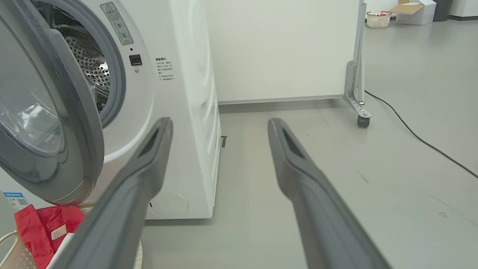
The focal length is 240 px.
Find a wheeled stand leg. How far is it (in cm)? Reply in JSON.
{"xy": [351, 99], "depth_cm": 113.6}
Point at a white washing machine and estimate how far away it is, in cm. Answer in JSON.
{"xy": [59, 16], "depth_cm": 49.4}
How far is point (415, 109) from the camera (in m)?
1.085
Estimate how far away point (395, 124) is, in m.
1.011
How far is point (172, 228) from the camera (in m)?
0.715
